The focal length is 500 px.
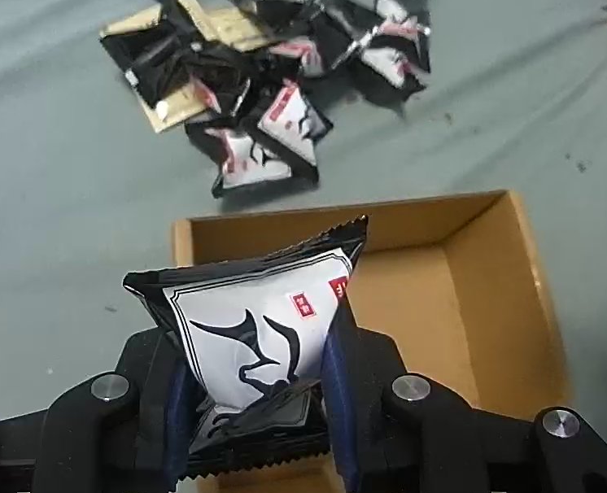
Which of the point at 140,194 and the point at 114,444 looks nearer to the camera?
the point at 114,444

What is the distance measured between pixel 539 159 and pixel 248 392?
0.343 meters

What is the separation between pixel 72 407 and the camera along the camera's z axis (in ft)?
0.236

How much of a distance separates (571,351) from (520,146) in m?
0.160

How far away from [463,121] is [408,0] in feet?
0.410

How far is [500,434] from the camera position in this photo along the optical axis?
0.075m

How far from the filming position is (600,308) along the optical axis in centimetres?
32.5

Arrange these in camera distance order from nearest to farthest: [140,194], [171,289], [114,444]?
[114,444], [171,289], [140,194]

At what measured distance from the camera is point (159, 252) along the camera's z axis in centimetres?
28.0

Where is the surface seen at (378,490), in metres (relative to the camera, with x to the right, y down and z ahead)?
(0.012, 0.039, 0.071)

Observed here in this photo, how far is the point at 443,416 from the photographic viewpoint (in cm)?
7.4

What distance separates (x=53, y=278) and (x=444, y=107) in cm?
29.5

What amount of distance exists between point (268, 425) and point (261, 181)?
0.677ft

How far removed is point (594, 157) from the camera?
373 millimetres

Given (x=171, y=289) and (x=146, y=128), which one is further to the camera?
(x=146, y=128)

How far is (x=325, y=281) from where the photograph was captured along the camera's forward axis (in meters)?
0.100

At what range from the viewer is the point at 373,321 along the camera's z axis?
0.946 ft

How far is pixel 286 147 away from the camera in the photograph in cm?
29.2

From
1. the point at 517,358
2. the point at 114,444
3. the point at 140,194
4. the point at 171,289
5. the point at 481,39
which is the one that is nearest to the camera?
the point at 114,444

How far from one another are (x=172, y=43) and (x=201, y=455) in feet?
0.886

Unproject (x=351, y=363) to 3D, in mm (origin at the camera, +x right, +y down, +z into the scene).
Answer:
(9, 21, 89)

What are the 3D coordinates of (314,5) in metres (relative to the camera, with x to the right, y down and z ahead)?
(0.009, -0.162, 0.311)

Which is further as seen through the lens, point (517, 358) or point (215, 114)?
point (215, 114)
